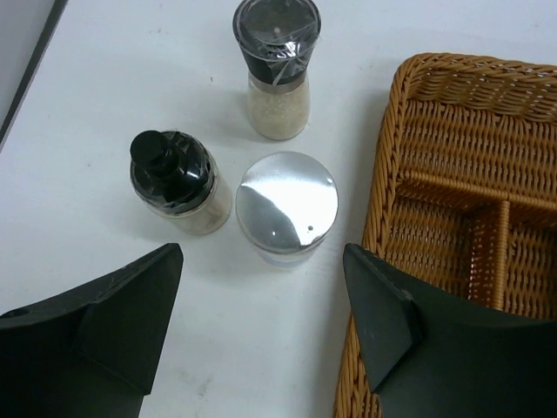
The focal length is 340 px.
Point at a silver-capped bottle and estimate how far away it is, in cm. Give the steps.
Pixel: (286, 207)
Endpoints: (263, 249), (309, 156)
Size in the image = √((309 − 263)² + (249 − 156)²) = 104 px
Real size ≈ 6.0 cm
Distance from the camera = focal length × real size / size in the image = 340 × 6.0 / 104 = 19.6 cm
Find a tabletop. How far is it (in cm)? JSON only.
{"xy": [104, 70], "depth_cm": 38.6}
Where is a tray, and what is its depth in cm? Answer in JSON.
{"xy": [387, 165], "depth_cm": 28.4}
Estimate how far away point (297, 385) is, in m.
0.303
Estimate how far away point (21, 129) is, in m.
0.373
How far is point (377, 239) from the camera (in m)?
0.272
